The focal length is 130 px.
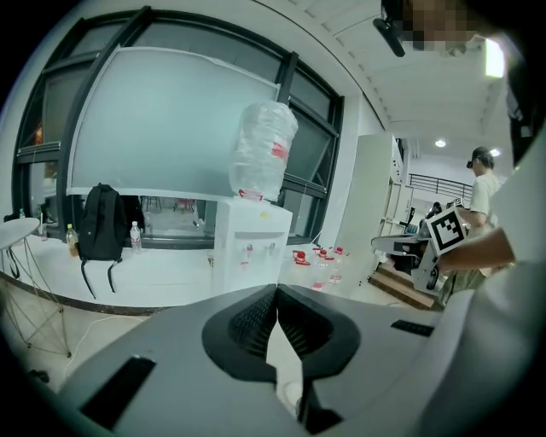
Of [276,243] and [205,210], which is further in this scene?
[205,210]

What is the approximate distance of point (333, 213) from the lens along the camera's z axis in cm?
150.2

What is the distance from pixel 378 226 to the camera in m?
1.08

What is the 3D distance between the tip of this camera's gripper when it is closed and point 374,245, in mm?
268

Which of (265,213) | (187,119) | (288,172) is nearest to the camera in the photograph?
(265,213)

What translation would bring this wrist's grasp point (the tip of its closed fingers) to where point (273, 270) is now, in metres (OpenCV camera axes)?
(-0.018, 0.213, 0.544)

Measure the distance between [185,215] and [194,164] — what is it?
0.42 meters

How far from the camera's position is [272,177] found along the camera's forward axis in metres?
0.53

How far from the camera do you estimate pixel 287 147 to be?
545 mm

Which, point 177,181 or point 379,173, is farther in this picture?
point 379,173

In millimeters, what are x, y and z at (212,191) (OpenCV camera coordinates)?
(-505, -224, 958)

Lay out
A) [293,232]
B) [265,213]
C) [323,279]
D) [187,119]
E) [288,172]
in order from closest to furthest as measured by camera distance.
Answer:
[265,213] → [187,119] → [323,279] → [288,172] → [293,232]

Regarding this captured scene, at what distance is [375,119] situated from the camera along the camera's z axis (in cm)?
149.6

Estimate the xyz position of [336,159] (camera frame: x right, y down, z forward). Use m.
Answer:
(0.788, -0.780, 1.481)

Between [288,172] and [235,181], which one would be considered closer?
[235,181]

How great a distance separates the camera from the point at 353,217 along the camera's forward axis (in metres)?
1.31

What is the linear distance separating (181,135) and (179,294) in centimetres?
110.1

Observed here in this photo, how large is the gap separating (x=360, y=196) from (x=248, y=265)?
133.3 cm

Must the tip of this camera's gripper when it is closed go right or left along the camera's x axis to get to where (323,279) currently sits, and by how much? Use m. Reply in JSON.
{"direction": "right", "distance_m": 0.429}

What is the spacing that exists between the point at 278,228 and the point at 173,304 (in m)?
0.86

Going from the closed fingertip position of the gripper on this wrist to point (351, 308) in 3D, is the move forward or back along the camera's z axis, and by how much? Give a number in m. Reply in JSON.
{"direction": "back", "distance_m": 0.047}

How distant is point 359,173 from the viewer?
1253mm

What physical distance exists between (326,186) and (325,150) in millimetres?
494

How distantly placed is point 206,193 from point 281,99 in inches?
42.83

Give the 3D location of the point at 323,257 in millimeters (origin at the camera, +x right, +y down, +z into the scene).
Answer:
(428, 333, 1076)

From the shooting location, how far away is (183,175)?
0.81 meters

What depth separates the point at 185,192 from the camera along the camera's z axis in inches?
33.36
